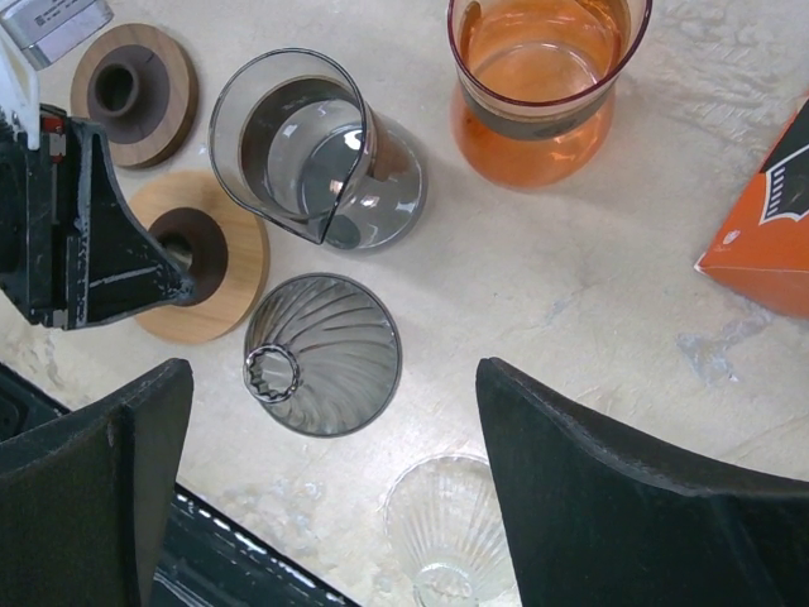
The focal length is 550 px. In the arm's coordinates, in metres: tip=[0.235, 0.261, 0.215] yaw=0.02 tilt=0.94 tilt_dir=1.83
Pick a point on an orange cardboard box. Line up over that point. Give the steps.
Orange cardboard box: pixel (784, 256)
Where the gripper would land: (436, 337)
Error right in the picture ≈ 0.157 m
Error up in the picture ≈ 0.039 m
Picture right, in the arm's axes = (cos(yaw), sin(yaw)) = (cos(0.02), sin(0.02)) = (1.000, 0.020)
Picture up, in the arm's axes = (-sin(yaw), cos(yaw)) = (-0.020, 1.000)
Move = error right * picture right + error up * picture up = 0.157 * (1.000, 0.020) + 0.039 * (-0.020, 1.000) = (0.156, 0.042) m
Goal = tip + move = (0.235, 0.261) + (0.156, 0.042) = (0.391, 0.303) m
Distance to move = sqrt(0.156^2 + 0.042^2) = 0.162 m
Lined up before the move (within 0.02 m)? 0.162 >= 0.02, so no
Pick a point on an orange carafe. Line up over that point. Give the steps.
Orange carafe: pixel (542, 51)
Where the gripper would land: (436, 337)
Error right in the picture ≈ 0.063 m
Error up in the picture ≈ 0.168 m
Picture right, in the arm's axes = (cos(yaw), sin(yaw)) = (cos(0.02), sin(0.02)) = (1.000, 0.020)
Picture up, in the arm's axes = (-sin(yaw), cos(yaw)) = (-0.020, 1.000)
Move = error right * picture right + error up * picture up = 0.063 * (1.000, 0.020) + 0.168 * (-0.020, 1.000) = (0.060, 0.169) m
Goal = tip + move = (0.235, 0.261) + (0.060, 0.169) = (0.295, 0.430) m
Distance to move = sqrt(0.060^2 + 0.169^2) = 0.179 m
Lined up before the move (within 0.02 m)? 0.179 >= 0.02, so no
